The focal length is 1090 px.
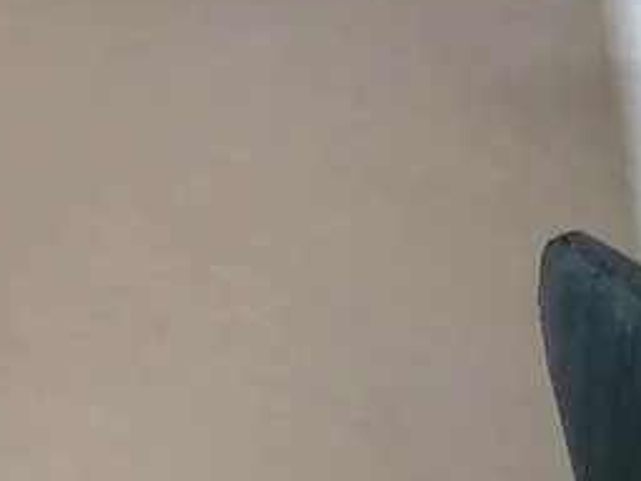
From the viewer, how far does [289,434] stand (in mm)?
280

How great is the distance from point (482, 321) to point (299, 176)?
0.054m

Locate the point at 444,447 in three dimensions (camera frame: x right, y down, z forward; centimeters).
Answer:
(2.8, 4.7, 25.9)

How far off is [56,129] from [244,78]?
0.064 metres

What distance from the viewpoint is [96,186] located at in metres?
0.290

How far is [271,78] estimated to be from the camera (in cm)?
25.5

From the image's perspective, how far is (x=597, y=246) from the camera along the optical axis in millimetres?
137

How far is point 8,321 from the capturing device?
0.320 metres

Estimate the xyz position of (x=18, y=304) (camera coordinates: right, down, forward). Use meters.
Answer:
(-0.088, 0.018, 0.316)

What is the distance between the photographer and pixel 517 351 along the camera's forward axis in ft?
0.798

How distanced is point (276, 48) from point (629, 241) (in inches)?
3.52

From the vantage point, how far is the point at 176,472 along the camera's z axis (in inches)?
11.89

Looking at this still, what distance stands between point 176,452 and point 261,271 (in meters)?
0.063

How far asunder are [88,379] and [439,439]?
4.18 inches

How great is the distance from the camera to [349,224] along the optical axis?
0.255m

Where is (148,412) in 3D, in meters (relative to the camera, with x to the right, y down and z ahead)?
(-0.048, 0.046, 0.301)

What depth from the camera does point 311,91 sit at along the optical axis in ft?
0.822
